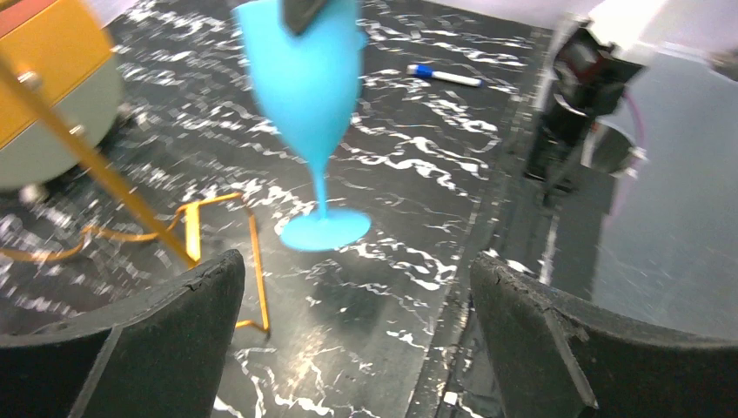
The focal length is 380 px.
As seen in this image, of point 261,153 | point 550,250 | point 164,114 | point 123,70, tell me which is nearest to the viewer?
point 550,250

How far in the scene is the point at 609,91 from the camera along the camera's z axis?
41.5cm

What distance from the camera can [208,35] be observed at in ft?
2.122

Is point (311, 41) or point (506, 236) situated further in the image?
point (506, 236)

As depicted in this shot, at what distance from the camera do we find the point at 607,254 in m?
0.440

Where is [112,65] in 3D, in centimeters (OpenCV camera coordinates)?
(-32.0, -18.9, 47.7)

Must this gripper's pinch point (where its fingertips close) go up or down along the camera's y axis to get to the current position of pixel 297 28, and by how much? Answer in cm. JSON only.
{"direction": "up", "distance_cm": 12.5}

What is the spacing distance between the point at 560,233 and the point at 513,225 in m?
0.055

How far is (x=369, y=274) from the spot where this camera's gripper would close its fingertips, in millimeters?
283

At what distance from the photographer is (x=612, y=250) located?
0.444 metres

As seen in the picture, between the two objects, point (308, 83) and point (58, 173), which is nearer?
point (308, 83)

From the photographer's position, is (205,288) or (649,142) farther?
(649,142)

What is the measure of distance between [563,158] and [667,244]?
156 mm

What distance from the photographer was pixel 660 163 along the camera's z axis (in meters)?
0.510

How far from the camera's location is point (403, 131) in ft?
1.758

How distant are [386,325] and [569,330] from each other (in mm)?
336

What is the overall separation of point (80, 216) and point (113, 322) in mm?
489

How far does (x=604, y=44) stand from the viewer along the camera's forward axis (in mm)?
392

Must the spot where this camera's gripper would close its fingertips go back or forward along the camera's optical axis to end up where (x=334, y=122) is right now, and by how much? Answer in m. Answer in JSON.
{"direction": "forward", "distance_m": 0.111}

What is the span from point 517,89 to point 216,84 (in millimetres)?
470

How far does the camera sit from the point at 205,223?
0.460m

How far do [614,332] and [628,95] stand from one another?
0.660 m

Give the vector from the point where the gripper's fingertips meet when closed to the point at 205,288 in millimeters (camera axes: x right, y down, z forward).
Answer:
(-44, 5, -38)

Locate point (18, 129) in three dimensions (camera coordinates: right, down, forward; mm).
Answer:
(-371, -90, 401)

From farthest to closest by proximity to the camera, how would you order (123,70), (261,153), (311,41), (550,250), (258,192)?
(123,70) > (261,153) > (258,192) > (550,250) > (311,41)

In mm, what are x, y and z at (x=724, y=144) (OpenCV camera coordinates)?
(516, -98, 529)

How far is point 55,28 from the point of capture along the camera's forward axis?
40.4cm
